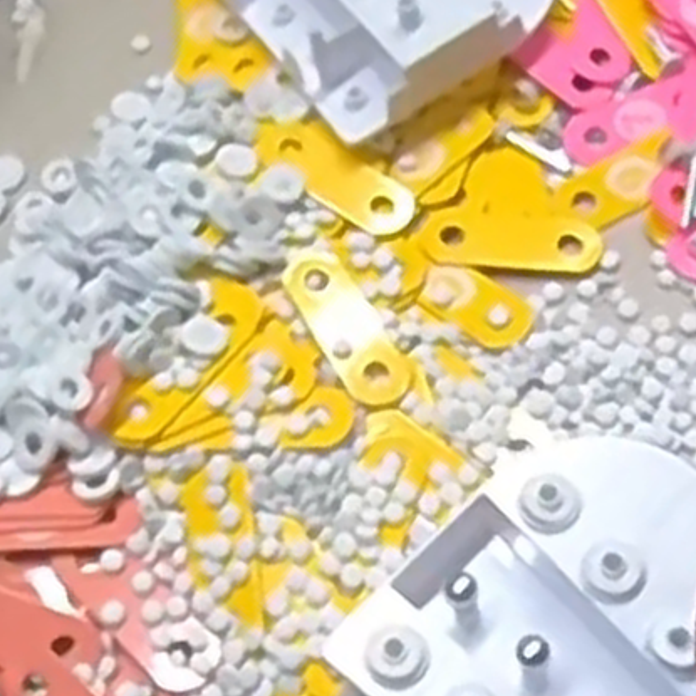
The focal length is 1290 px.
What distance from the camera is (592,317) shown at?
17.81 inches

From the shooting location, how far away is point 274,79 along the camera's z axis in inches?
19.94

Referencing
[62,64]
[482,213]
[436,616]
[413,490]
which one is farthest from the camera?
[62,64]

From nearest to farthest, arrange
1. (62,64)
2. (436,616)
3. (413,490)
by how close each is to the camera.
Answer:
(436,616)
(413,490)
(62,64)

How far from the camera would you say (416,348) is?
0.448m

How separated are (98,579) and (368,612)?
9.3 cm

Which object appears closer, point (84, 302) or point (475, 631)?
point (475, 631)

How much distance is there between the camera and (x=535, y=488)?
385 millimetres

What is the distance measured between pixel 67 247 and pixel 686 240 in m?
0.220

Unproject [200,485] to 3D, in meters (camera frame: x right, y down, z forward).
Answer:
(-0.048, 0.045, 0.422)

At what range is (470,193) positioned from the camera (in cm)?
48.4

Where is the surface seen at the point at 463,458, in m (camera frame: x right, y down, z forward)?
(0.038, 0.037, 0.425)

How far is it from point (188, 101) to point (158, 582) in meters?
0.193

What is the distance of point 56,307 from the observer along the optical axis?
0.450 metres

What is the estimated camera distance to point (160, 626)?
1.326ft

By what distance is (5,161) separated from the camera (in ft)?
1.669

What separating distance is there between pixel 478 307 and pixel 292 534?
105mm

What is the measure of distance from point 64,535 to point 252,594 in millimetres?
65

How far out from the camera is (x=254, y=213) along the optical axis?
0.467 metres

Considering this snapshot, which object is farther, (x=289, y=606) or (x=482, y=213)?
(x=482, y=213)

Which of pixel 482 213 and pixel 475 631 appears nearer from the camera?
pixel 475 631

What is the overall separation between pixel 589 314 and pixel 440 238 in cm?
6.1

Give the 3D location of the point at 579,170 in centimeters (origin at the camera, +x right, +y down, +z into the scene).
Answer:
(8.7, -6.7, 48.5)
